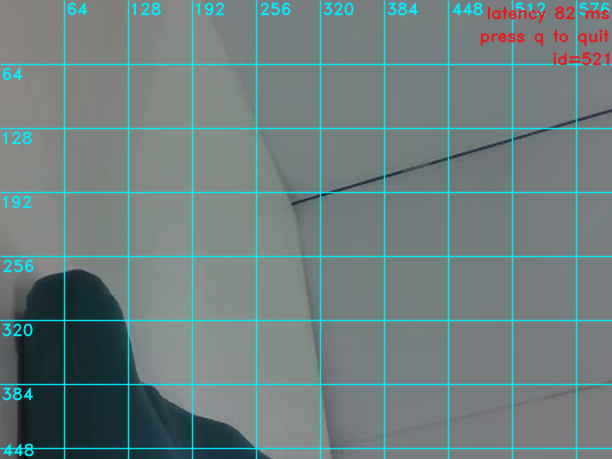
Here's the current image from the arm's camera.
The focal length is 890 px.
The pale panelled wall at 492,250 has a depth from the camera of 42.2 in.
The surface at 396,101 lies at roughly 43.4 in from the camera.
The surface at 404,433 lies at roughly 38.4 in from the camera.
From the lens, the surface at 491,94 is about 43.6 in away.
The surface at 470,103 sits 43.9 in from the camera.
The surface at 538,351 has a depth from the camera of 38.4 in.
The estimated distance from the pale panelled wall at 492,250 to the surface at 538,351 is 5.8 in.
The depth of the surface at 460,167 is 45.8 in.
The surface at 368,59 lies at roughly 41.4 in from the camera.
